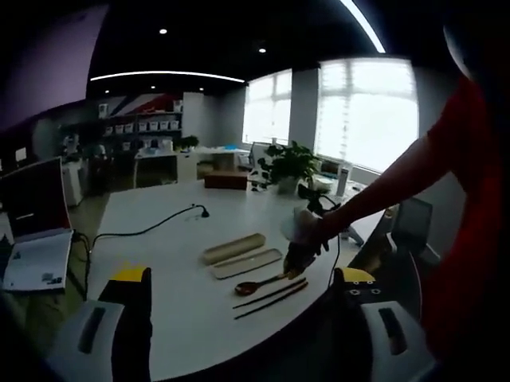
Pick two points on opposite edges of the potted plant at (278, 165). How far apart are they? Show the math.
True size ≈ 42.7 cm
Endpoints: (257, 162), (316, 172)
Size in pixels = sqrt((316 - 257)^2 + (172 - 162)^2) = 60 px
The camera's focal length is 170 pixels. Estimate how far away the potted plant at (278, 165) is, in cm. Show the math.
Distance = focal length * true size / size in pixels = 170 * 42.7 / 60 = 121.0 cm
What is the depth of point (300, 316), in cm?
32.2
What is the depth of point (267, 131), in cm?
407.0
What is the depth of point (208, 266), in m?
0.475
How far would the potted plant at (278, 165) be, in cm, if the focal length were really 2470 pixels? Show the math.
Distance = focal length * true size / size in pixels = 2470 * 42.7 / 60 = 1757.8 cm
